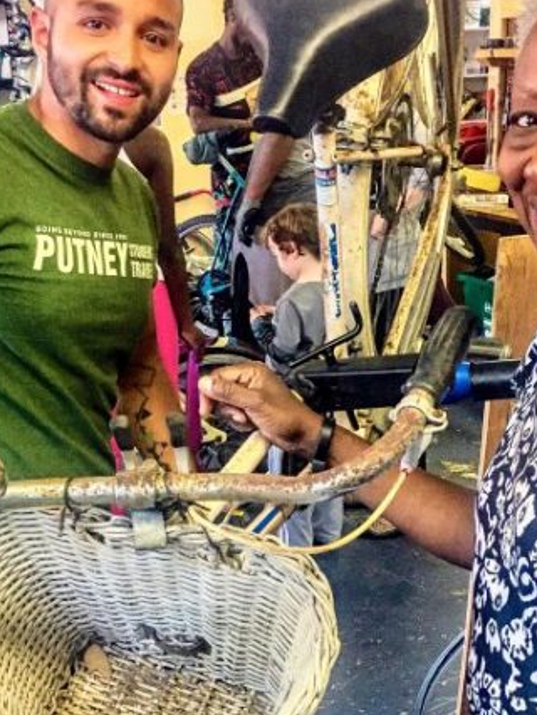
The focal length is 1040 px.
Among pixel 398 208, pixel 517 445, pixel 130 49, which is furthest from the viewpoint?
pixel 398 208

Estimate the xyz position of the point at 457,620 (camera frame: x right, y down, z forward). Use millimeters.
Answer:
(581, 807, 3117)

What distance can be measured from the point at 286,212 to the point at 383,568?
51.6 inches

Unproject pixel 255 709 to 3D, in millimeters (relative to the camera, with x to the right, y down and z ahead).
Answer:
(-16, 433, 1246)

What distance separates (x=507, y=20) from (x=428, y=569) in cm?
290

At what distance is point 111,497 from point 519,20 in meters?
0.62

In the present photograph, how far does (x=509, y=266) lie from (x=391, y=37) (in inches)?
19.2

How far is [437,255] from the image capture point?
11.4 feet

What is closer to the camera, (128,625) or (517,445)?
(517,445)

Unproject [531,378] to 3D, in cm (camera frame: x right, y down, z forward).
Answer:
(29, 2, 115)

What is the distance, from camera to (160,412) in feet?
5.54

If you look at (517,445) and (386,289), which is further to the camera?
(386,289)

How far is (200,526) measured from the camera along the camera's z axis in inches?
41.8

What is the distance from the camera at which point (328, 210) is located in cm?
323

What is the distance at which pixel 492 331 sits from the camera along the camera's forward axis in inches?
80.5

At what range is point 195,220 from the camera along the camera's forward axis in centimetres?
591

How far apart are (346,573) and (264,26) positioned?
1998mm

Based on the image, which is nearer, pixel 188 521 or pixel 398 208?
pixel 188 521

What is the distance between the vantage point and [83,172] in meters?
1.55

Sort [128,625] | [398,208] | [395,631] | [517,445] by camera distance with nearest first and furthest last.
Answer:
1. [517,445]
2. [128,625]
3. [395,631]
4. [398,208]

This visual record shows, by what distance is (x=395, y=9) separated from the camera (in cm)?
205

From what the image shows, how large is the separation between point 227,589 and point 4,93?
5120mm

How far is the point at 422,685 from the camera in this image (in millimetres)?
2732
